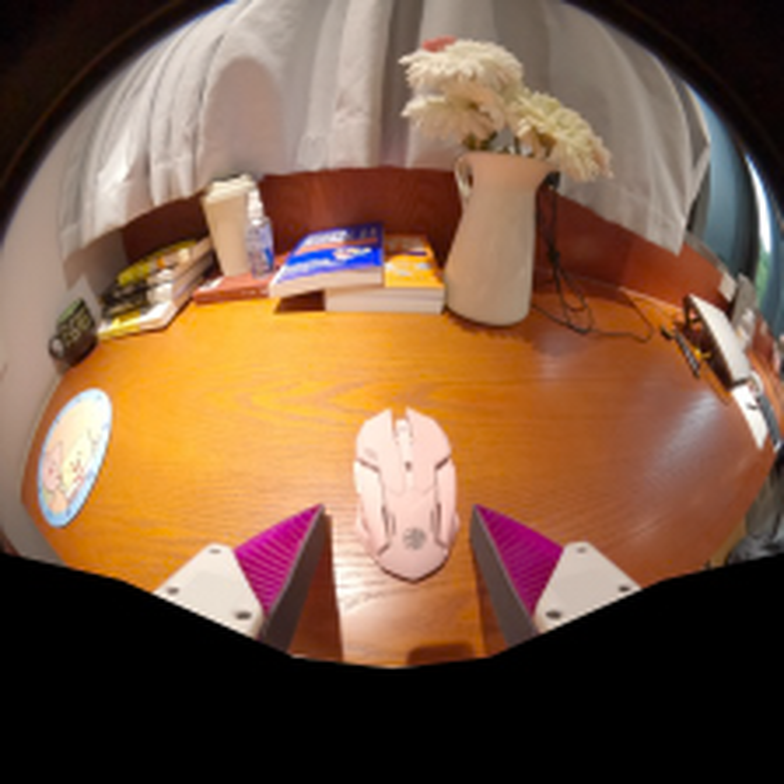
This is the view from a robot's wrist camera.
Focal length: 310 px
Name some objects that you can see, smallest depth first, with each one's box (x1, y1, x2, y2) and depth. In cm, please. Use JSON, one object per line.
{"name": "pink computer mouse", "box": [354, 410, 458, 581], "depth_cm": 17.8}
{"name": "white paper cup", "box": [203, 175, 256, 276], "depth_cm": 32.5}
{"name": "white pitcher vase", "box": [444, 150, 553, 326], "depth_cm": 32.6}
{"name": "clear plastic bottle", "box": [245, 189, 273, 276], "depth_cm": 34.9}
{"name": "yellow book", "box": [116, 238, 210, 287], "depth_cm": 35.0}
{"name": "yellow book", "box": [326, 234, 444, 315], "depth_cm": 36.5}
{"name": "blue book", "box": [270, 220, 385, 298], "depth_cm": 37.8}
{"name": "red book", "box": [192, 273, 273, 304], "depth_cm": 39.2}

